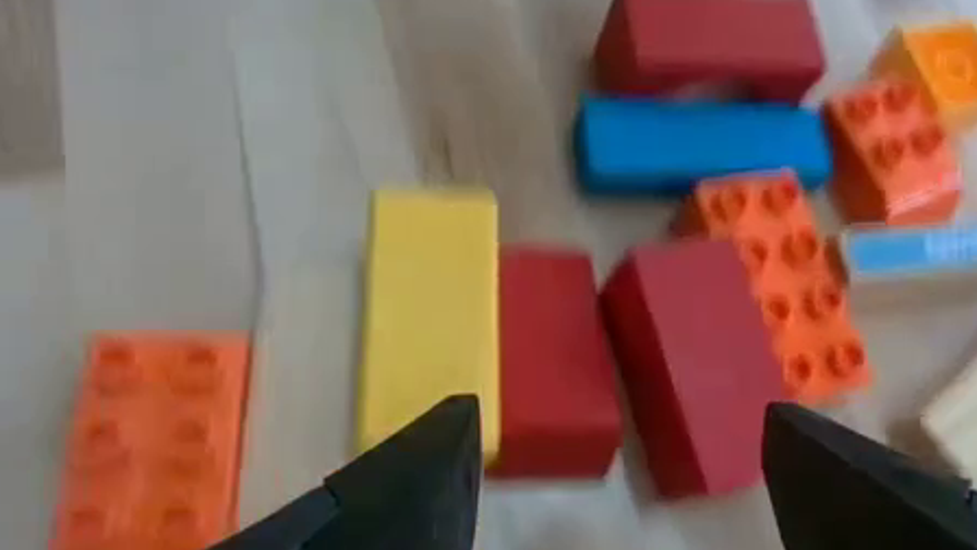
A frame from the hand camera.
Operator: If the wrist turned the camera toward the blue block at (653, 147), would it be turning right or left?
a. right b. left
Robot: a
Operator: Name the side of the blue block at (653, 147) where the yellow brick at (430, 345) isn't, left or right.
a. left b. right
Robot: b
